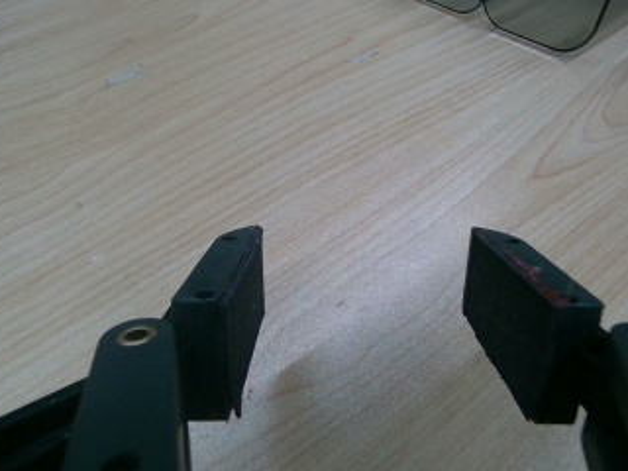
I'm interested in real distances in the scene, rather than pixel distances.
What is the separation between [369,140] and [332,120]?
0.021 m

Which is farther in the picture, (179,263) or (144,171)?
(144,171)

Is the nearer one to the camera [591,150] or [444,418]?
[444,418]

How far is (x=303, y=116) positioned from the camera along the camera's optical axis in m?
0.189

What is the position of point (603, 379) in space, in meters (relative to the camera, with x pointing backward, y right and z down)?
(-0.062, 0.043, 0.021)

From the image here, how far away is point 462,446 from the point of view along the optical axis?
0.104m

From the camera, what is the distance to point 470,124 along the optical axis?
0.176m

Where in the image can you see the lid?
(536,16)

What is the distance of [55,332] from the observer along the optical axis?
0.437 ft

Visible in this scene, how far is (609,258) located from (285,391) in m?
0.108

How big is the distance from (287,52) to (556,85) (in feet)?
0.431

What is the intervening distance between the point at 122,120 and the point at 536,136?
7.13 inches

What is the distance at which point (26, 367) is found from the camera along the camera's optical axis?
0.127m

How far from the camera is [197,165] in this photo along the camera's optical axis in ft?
0.575

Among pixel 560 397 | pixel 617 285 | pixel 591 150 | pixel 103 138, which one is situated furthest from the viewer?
pixel 103 138

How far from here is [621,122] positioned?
168mm

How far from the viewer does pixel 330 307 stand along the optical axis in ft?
0.429

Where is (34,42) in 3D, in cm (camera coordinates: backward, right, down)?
(-25.8, -16.8, -11.6)
